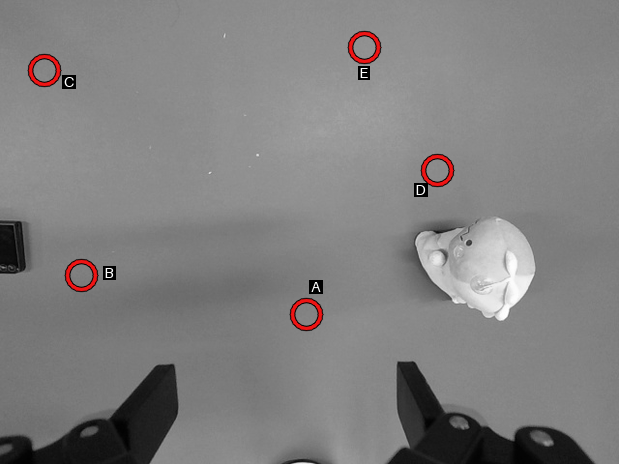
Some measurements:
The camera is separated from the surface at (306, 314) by 641 millimetres.
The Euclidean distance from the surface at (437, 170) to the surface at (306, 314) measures 323 millimetres.
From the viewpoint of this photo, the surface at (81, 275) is 613 millimetres away.
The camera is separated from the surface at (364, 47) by 565 millimetres.
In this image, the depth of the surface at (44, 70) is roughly 553 millimetres.
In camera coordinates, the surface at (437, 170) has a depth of 604 millimetres.
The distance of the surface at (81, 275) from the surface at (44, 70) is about 320 millimetres.
